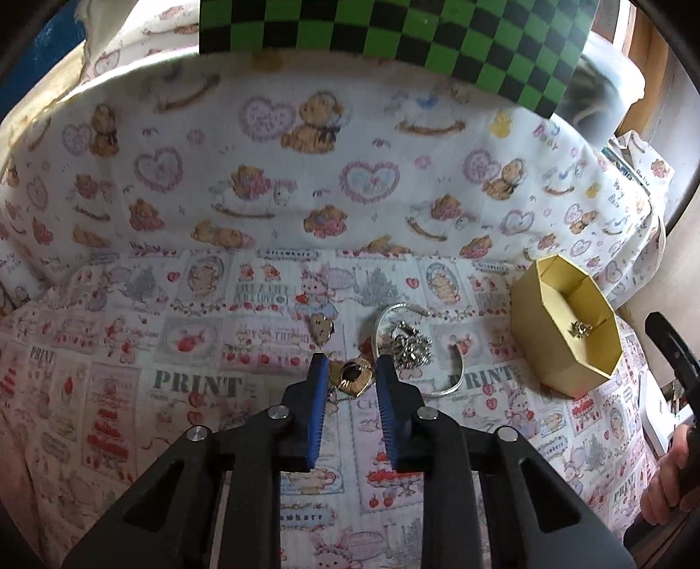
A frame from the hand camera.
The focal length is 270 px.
- Is the separation between the point at (x=167, y=143) and the camera under 4.5 cm?
= No
- Estimate, in the real 3D scene, the distance from the point at (x=197, y=475) to the point at (x=299, y=227). [cm]
= 15.8
- For this image, determine the depth of the point at (x=395, y=161). [cm]
= 14.2
